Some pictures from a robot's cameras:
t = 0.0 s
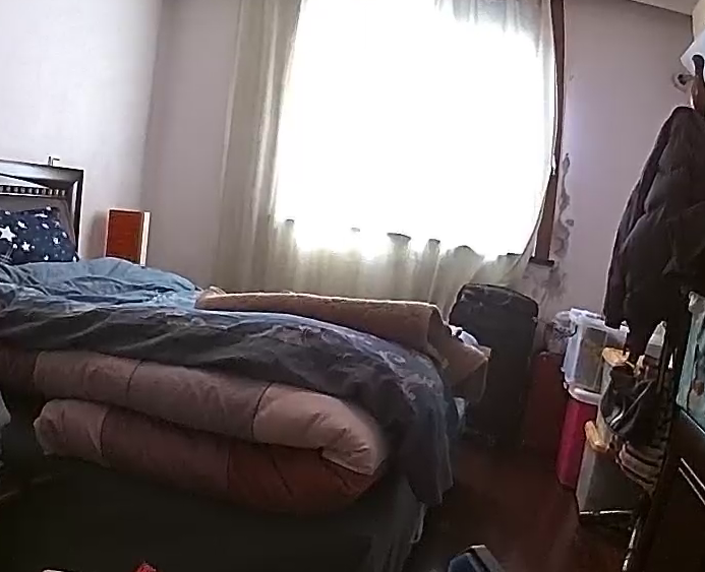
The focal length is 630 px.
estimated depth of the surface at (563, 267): 10.7 ft
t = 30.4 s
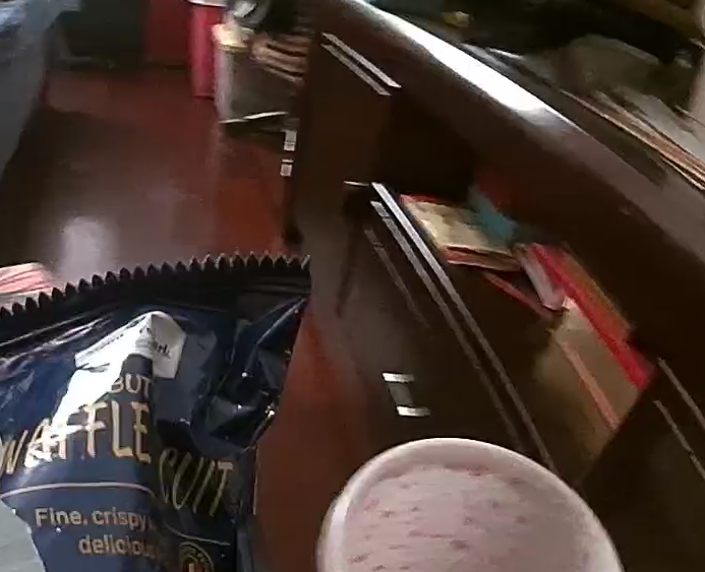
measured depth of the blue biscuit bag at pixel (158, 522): 0.2 ft
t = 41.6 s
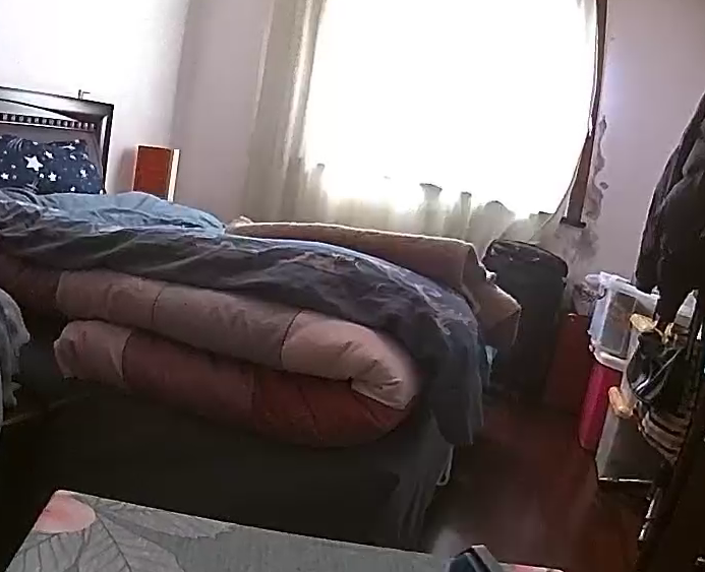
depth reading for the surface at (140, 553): 1.6 ft
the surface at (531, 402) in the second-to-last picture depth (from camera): 2.1 ft
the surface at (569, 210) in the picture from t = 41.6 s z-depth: 10.4 ft
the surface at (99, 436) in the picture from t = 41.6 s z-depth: 2.9 ft
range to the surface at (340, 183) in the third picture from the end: 11.4 ft
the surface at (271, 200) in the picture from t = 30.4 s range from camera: 5.7 ft
